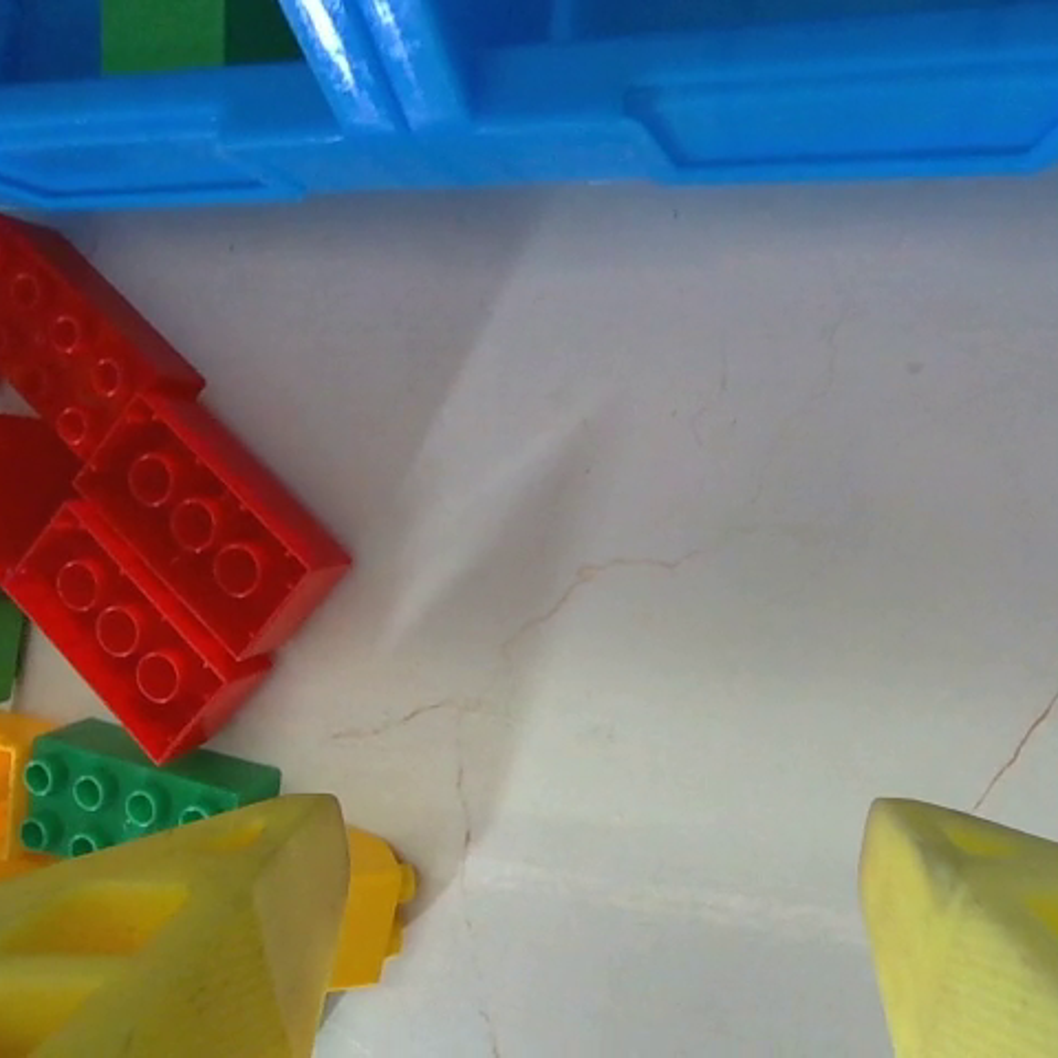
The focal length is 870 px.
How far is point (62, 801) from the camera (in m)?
0.23
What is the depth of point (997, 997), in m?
0.07
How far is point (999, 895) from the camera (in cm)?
7.0
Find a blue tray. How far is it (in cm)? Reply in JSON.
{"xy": [417, 93], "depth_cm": 14.6}
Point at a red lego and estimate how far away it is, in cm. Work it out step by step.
Location: (139, 649)
Edge pixels: (28, 554), (226, 722)
Span in the image = sqrt((226 - 28)^2 + (722 - 554)^2) = 260 px
True span: about 6.6 cm
Distance = focal length * true span / span in the image = 870 * 6.6 / 260 = 22.1 cm
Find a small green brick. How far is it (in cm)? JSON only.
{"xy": [148, 34], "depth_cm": 18.6}
